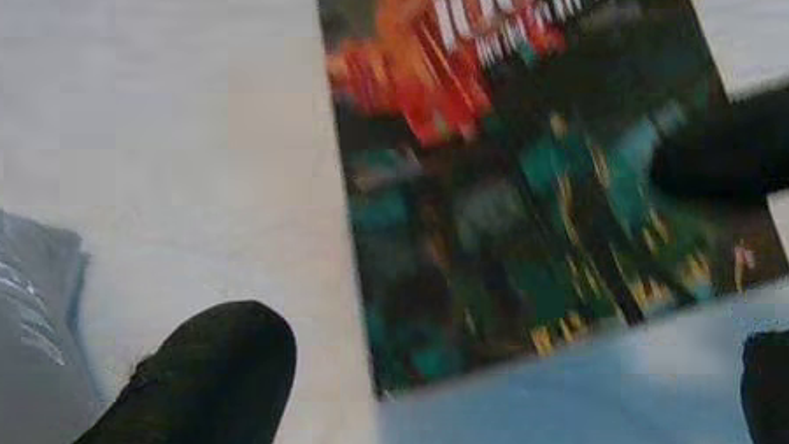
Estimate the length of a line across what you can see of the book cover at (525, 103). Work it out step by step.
Actual size ≈ 13.6 cm
Endpoints: (342, 163), (706, 46)
Apparent size = √((706 − 342)² + (163 − 46)²) = 382 px
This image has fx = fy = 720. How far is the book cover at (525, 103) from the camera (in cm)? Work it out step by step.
Depth = focal length × actual size / apparent size = 720 × 13.6 / 382 = 25.6 cm
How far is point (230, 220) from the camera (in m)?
0.445
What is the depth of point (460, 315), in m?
0.241
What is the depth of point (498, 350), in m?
0.234
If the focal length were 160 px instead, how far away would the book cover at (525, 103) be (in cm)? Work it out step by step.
Depth = focal length × actual size / apparent size = 160 × 13.6 / 382 = 5.7 cm
